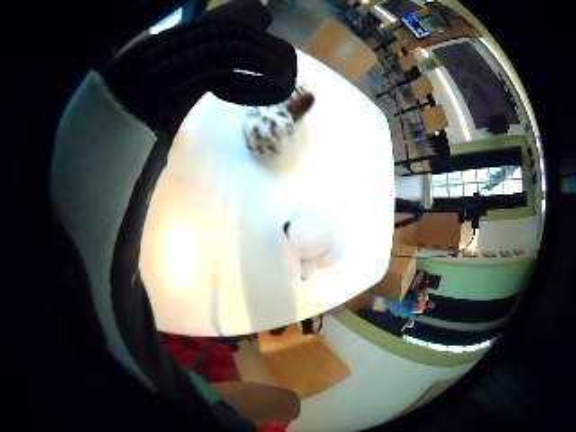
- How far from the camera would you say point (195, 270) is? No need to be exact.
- Around 19 centimeters
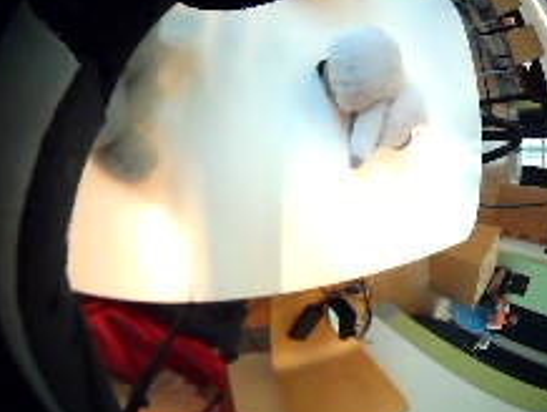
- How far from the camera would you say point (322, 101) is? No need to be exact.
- Around 19 centimeters
